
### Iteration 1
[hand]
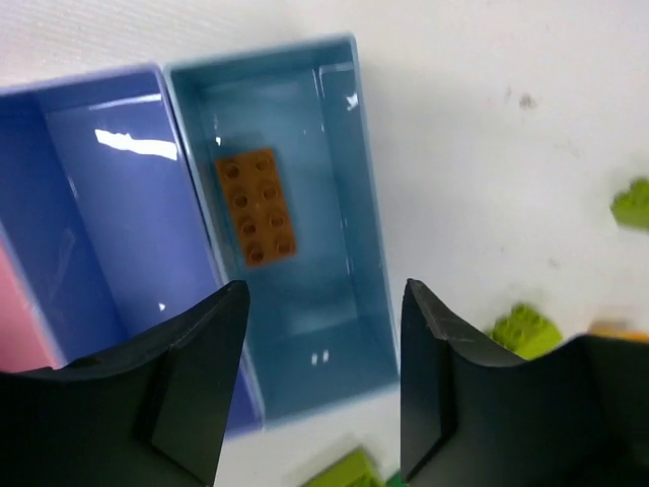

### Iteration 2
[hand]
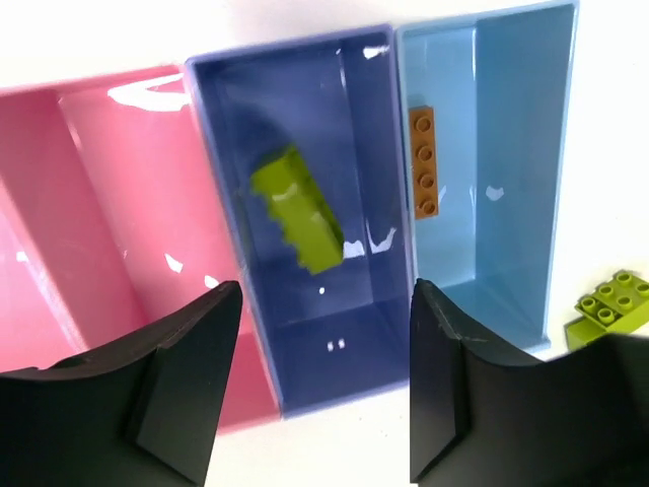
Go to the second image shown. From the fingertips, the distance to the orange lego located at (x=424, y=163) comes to 11 centimetres.
